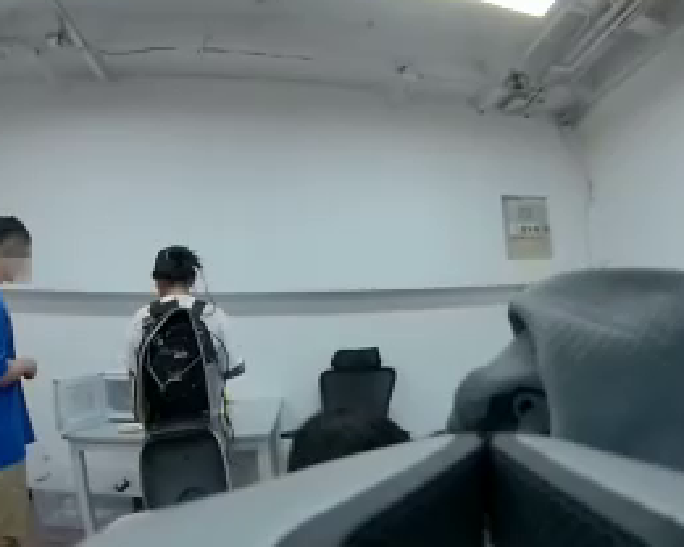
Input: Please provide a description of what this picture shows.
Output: The picture shows a white-walled room in which a person wearing a black backpack stands facing a light-coloured desk, with a person in a blue shirt at the left edge, black chairs, the top of a dark-haired head, and large grey shapes in the foreground.
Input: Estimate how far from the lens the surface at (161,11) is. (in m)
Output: 2.49 metres
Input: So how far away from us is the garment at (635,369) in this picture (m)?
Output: 0.13 metres
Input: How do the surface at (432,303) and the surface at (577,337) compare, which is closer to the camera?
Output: the surface at (577,337)
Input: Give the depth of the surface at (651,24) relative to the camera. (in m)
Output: 1.84 metres
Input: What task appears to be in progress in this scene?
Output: Someone appears to be doing something at a desk while another person stands nearby, but the exact task is unclear.
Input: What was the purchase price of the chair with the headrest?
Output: The price of the chair cannot be determined from the photo.
